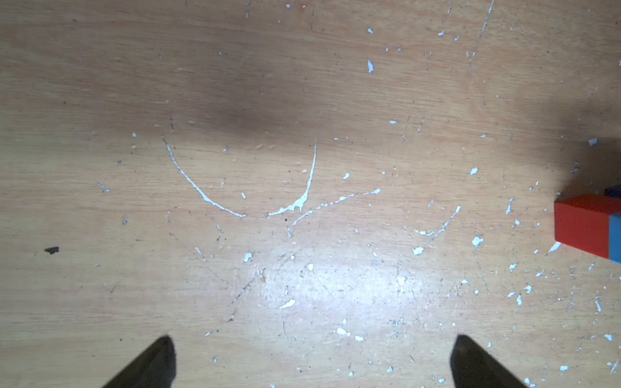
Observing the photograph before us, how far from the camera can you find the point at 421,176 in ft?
0.698

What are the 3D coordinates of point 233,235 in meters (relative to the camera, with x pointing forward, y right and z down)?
(0.198, -0.054, 0.027)

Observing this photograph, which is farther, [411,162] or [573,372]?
[573,372]

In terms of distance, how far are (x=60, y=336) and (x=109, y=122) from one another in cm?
14.4

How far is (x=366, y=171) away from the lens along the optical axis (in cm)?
20.5

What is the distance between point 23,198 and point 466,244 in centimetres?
31.4

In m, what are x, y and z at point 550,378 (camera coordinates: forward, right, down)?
(0.273, 0.225, 0.162)

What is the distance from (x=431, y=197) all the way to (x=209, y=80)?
17.7cm

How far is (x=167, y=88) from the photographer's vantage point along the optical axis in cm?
17.3

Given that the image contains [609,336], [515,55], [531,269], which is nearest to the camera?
[515,55]

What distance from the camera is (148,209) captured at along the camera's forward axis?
0.185 m

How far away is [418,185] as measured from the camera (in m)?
0.214

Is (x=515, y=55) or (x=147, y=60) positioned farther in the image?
(x=515, y=55)

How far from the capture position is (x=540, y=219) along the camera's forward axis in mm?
237

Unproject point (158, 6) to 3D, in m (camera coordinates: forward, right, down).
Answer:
(0.164, -0.091, -0.106)

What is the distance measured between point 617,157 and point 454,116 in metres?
0.154

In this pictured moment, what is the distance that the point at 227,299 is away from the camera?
8.11 inches

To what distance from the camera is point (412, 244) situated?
22.2cm

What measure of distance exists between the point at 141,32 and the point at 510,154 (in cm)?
27.0

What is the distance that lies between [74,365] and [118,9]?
0.226 meters

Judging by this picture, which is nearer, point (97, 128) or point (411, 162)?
point (97, 128)

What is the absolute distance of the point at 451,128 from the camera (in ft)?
0.687

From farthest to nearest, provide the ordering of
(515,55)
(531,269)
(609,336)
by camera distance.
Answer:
1. (609,336)
2. (531,269)
3. (515,55)
